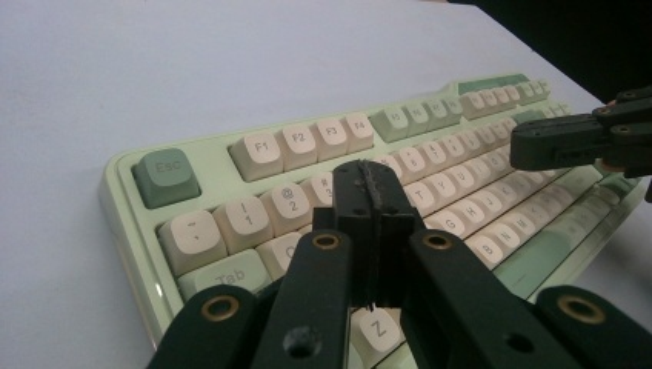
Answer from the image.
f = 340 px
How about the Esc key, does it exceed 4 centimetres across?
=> No.
